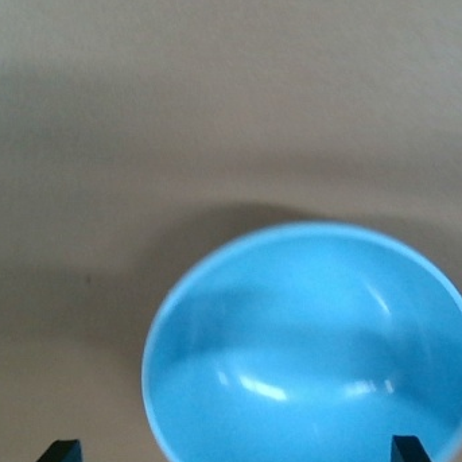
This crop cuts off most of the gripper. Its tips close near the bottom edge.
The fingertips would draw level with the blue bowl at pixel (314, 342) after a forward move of 9 centimetres.
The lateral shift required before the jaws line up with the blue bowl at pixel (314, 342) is 3 centimetres to the right.
